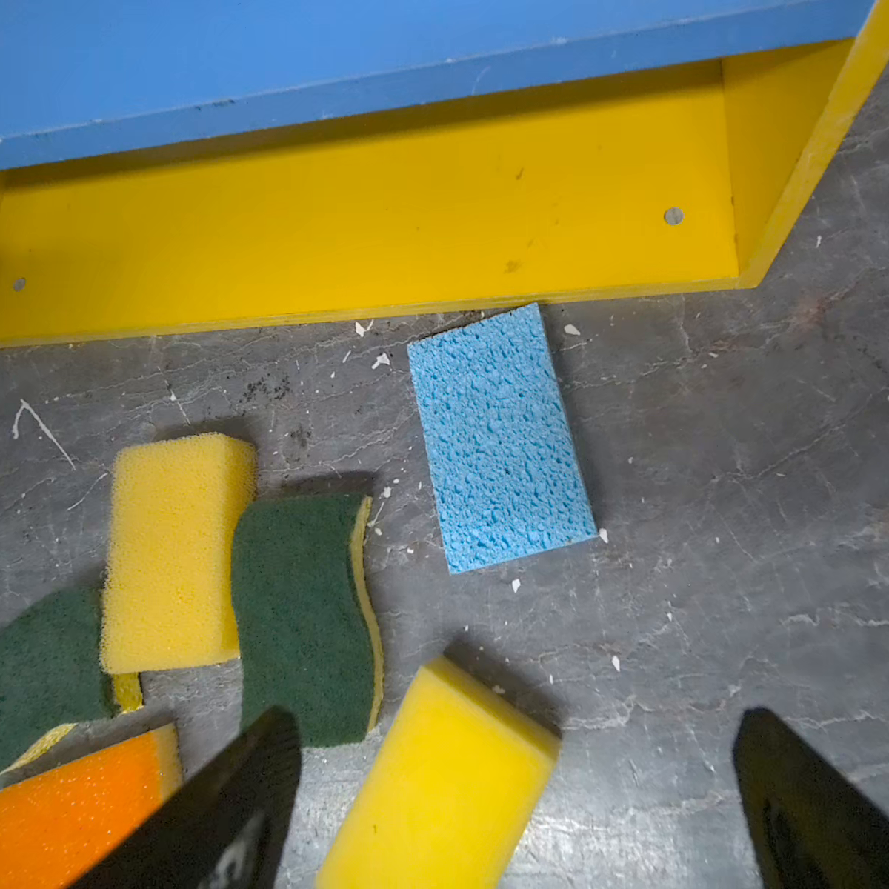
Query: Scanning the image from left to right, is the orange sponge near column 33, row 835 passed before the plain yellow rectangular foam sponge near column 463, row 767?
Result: Yes.
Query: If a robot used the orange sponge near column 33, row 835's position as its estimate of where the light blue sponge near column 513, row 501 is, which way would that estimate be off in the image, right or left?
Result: Left.
